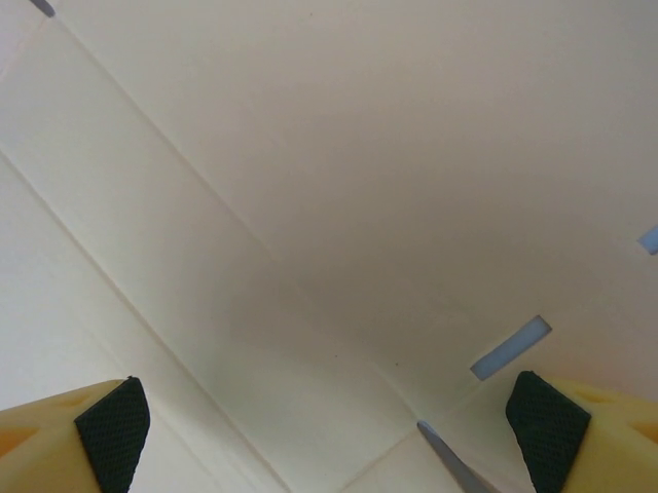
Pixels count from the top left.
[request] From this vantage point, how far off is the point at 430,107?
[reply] Around 9.2 cm
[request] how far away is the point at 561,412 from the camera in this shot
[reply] Around 7.5 cm
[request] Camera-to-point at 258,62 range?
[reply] Around 10.1 cm
